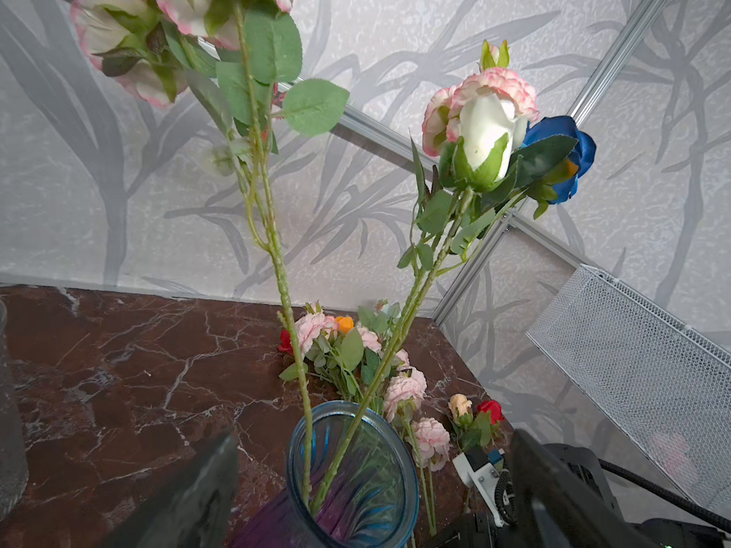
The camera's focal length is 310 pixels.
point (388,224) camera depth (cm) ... 72
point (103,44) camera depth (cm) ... 18
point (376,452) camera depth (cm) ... 25
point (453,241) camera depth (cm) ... 24
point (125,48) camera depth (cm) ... 18
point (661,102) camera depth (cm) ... 61
